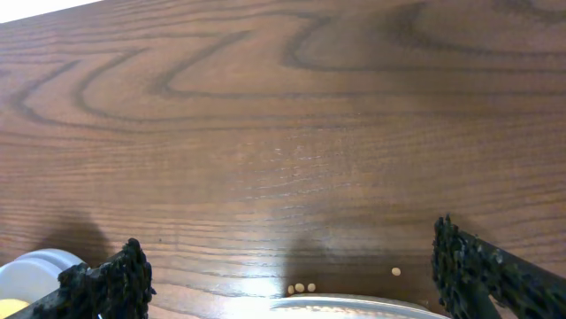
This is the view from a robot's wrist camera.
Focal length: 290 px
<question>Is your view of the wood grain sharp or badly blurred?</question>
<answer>The wood grain is fairly sharp and easy to see.</answer>
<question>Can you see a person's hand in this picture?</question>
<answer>No, there is no person's hand in view.</answer>
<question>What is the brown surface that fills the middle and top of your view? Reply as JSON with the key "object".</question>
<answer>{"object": "wooden tabletop"}</answer>
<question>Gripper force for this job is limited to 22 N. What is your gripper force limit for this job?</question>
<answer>22 N</answer>
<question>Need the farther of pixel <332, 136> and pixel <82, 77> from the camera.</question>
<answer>Pixel <82, 77>.</answer>
